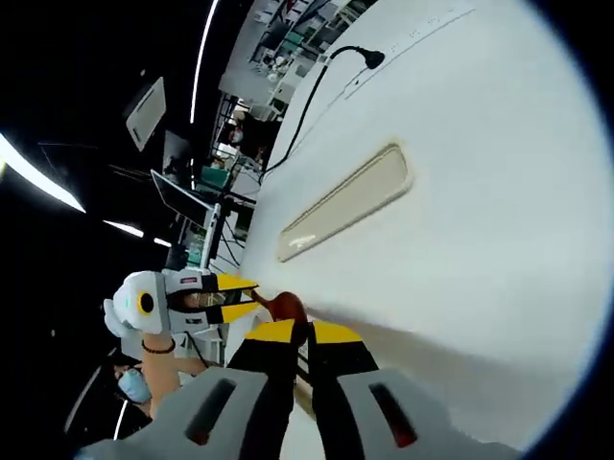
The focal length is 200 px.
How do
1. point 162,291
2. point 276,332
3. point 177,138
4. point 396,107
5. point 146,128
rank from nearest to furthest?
point 276,332 → point 396,107 → point 162,291 → point 177,138 → point 146,128

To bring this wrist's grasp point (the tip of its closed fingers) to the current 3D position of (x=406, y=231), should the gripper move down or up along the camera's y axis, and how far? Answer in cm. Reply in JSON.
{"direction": "up", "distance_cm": 5.4}

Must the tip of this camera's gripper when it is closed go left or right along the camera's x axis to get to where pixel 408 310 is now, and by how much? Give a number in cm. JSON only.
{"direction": "right", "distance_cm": 5.4}

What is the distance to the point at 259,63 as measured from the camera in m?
3.660

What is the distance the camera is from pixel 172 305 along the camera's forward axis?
0.211 m

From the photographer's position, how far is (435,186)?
0.116 metres

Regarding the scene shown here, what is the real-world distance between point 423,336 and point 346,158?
20.5cm

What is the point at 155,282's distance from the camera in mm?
189

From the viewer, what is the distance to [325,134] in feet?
1.031

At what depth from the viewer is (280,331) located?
92 mm

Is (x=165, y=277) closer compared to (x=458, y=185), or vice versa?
(x=458, y=185)

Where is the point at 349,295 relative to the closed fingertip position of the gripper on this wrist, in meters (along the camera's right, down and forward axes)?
(0.027, 0.001, 0.034)

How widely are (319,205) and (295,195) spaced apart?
0.105 metres

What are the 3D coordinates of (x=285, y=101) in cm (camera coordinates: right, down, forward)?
(-30.9, -208.9, 281.6)

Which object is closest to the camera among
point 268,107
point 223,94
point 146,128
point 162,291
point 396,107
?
point 396,107

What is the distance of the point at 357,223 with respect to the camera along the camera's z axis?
18.3cm

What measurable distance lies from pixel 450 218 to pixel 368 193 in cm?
8.8

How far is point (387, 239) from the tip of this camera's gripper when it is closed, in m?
0.072

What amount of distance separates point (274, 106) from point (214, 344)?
12.535 feet

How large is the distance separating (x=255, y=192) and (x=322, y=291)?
1941 millimetres

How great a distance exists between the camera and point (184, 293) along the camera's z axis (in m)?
0.222

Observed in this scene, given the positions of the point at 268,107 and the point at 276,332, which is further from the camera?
the point at 268,107

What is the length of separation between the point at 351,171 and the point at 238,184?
1.952 m

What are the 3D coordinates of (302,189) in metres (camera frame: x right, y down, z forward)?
(-0.003, -0.065, 0.327)

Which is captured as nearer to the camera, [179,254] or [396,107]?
[396,107]

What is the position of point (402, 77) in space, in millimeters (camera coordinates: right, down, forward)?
(116, -180, 167)

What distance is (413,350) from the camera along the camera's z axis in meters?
0.093
